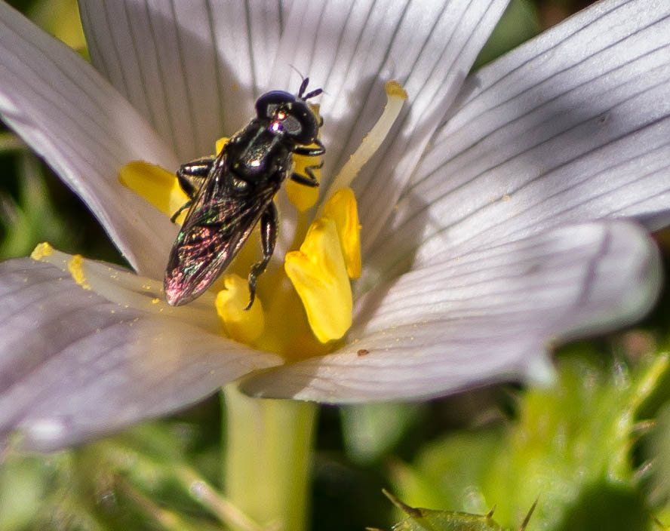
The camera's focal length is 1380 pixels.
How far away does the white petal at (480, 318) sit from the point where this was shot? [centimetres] ~4.3 centimetres
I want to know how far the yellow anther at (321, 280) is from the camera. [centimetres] ~4.9 centimetres
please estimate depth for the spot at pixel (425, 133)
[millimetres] ~52 millimetres
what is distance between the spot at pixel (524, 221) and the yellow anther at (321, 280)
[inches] ~0.3 inches
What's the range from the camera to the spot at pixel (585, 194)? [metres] ~0.048 metres
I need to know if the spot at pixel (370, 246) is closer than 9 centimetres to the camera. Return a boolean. true
